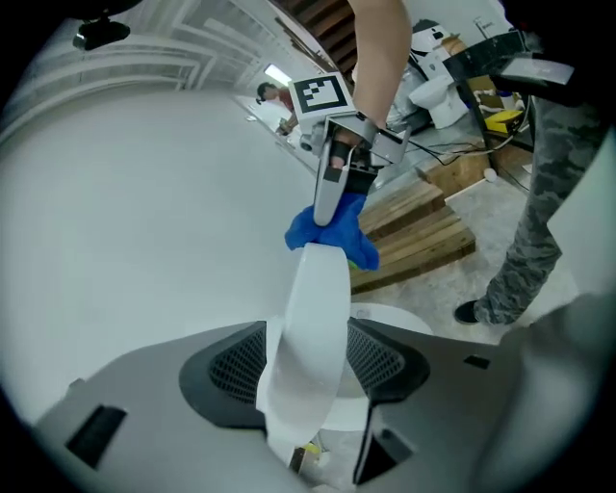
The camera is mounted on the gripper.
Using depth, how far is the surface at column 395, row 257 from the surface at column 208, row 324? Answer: Roughly 1.049 meters.
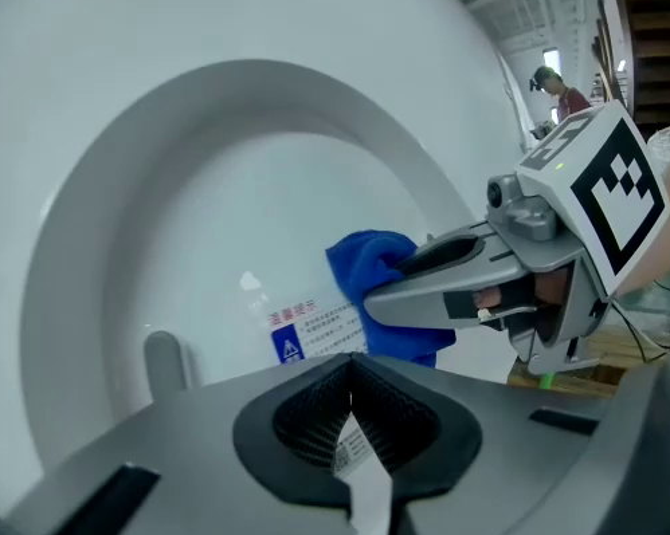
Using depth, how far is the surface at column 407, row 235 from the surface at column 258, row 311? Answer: Roughly 0.172 meters.
